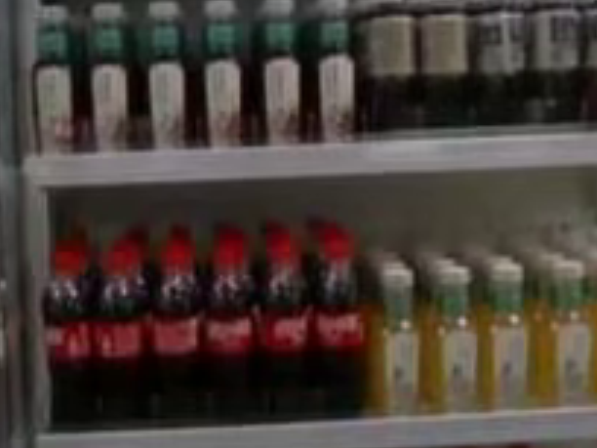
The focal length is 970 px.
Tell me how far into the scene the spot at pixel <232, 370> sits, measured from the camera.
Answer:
124.4 cm
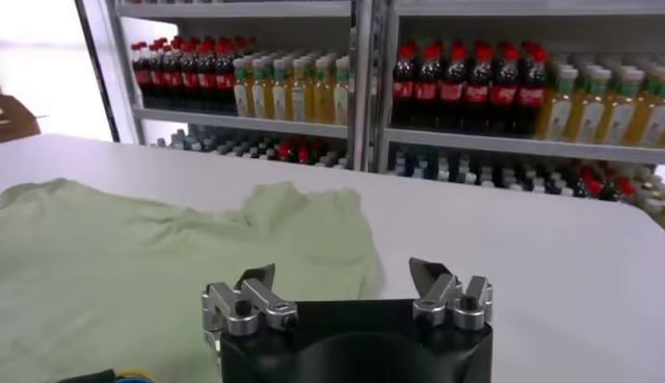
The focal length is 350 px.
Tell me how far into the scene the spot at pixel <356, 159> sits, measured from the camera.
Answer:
106.3 cm
